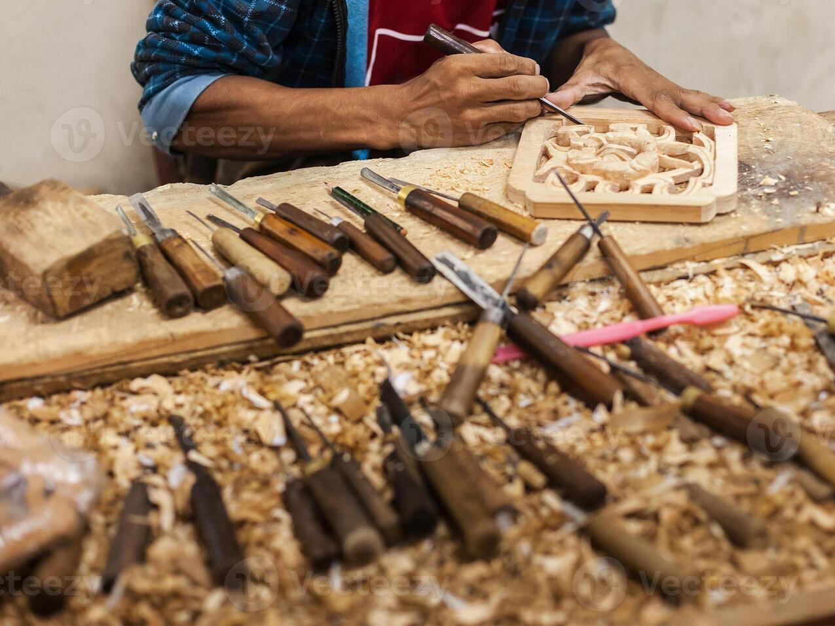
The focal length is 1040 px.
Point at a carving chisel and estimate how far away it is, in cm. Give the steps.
Pixel: (492, 214)
Endpoints: (392, 178), (546, 236)
Apparent size = √((546 - 392)² + (236 - 178)²) = 165 px
Real size ≈ 12.8 cm
Distance = focal length × real size / apparent size = 1040 × 12.8 / 165 = 80.7 cm
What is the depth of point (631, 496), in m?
0.633
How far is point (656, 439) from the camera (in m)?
0.667
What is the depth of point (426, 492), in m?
0.628
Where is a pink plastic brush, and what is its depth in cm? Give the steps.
Pixel: (632, 330)
Endpoints: (491, 361), (737, 308)
Apparent size = √((737 - 491)² + (361 - 308)²) = 252 px
Real size ≈ 17.9 cm
Distance = focal length × real size / apparent size = 1040 × 17.9 / 252 = 73.9 cm
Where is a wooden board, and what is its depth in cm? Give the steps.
Pixel: (629, 199)
Endpoints: (511, 170), (737, 179)
Apparent size = √((737 - 511)² + (179 - 170)²) = 226 px
Real size ≈ 18.2 cm
Distance = focal length × real size / apparent size = 1040 × 18.2 / 226 = 83.8 cm
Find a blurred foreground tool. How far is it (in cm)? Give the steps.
Pixel: (212, 516)
Endpoints: (175, 414), (235, 587)
Apparent size = √((235 - 175)² + (587 - 414)²) = 183 px
Real size ≈ 10.9 cm
Distance = focal length × real size / apparent size = 1040 × 10.9 / 183 = 61.9 cm
